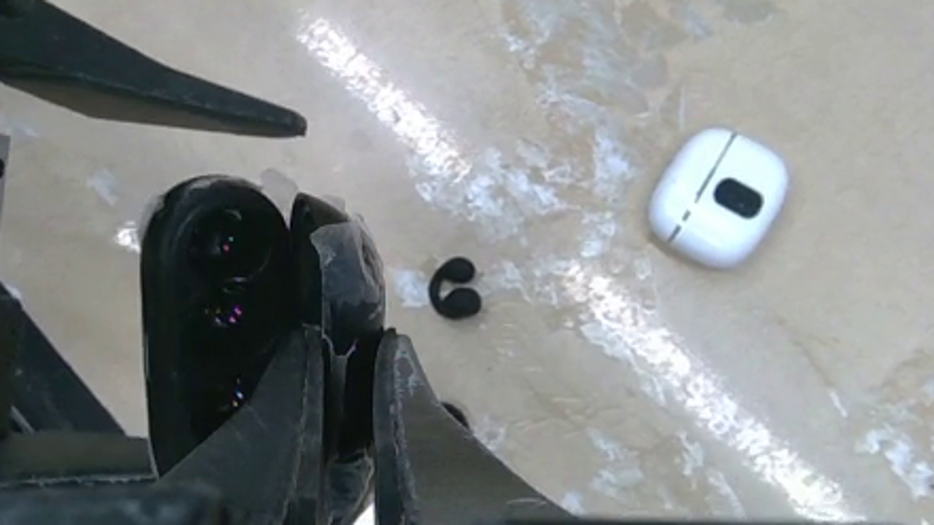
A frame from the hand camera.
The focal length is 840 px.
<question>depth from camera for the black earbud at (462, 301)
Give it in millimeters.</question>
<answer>353 mm</answer>
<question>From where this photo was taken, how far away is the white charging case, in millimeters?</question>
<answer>326 mm</answer>
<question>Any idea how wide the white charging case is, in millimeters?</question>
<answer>45 mm</answer>
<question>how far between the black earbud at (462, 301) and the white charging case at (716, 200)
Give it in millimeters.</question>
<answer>109 mm</answer>
